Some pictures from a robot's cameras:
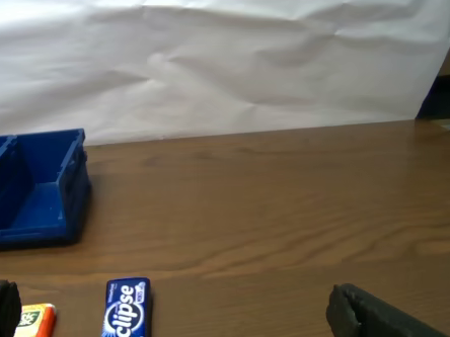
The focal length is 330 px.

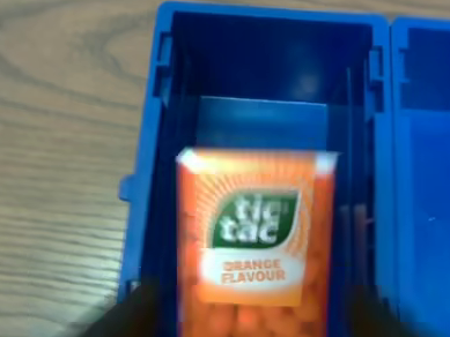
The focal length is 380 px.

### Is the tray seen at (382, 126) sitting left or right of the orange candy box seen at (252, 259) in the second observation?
Right

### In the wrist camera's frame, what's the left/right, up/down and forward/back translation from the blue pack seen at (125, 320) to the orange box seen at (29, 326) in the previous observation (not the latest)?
78 millimetres to the left; 10 millimetres down; 12 millimetres forward

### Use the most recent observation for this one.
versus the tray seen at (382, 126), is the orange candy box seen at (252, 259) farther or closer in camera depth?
Closer

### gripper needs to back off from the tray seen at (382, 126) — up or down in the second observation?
Down

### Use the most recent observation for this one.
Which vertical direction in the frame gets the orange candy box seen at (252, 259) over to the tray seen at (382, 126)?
Up

